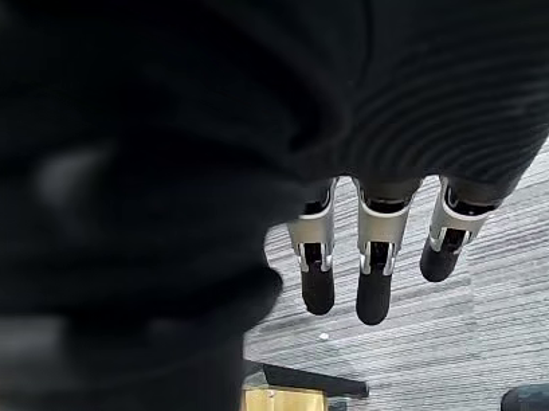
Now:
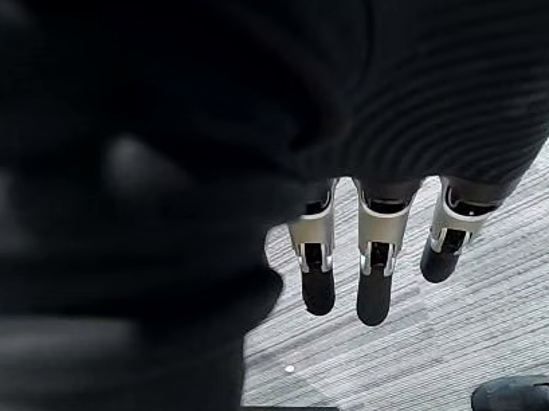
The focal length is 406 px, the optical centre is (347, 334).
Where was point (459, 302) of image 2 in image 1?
[509, 301]
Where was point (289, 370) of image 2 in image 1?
[323, 337]
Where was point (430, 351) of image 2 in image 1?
[468, 345]
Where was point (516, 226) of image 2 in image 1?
out of view
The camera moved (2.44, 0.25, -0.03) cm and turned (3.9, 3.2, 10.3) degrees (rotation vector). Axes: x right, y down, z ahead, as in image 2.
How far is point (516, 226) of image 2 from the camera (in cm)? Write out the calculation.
In image 1: out of view, so can't triangulate
Depth by eye ≈ 56.8 cm
